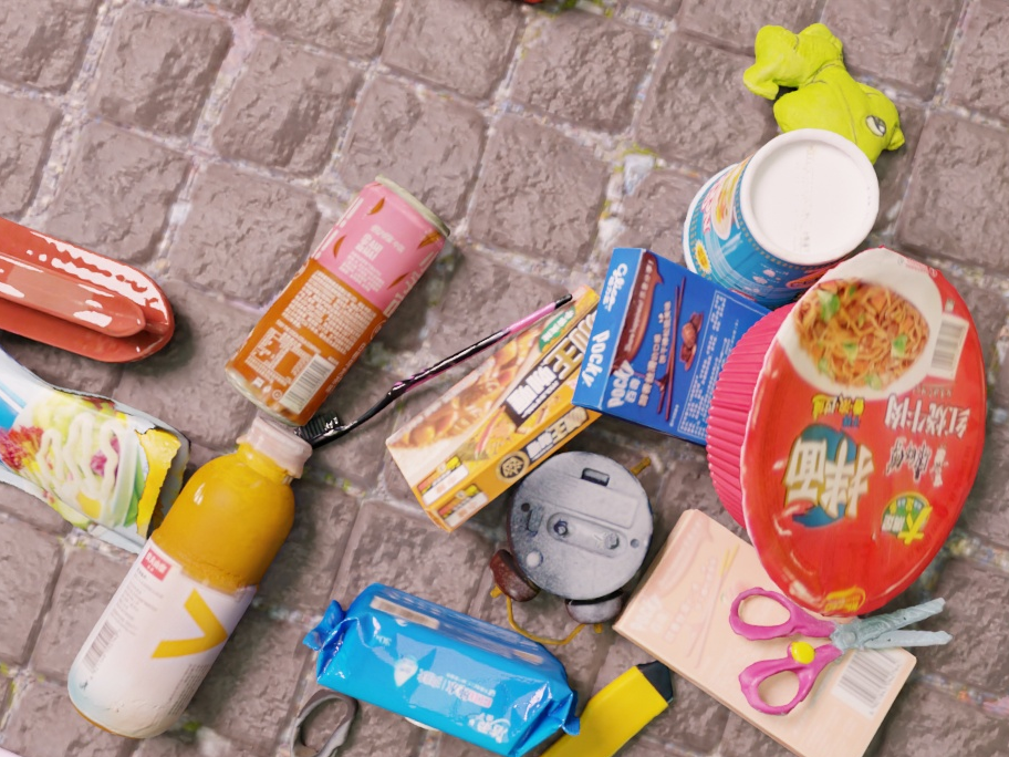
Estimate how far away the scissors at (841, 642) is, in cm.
57.6
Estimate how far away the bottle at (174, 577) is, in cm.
58.1
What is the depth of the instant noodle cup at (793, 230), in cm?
56.4
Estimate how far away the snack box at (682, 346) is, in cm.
55.6
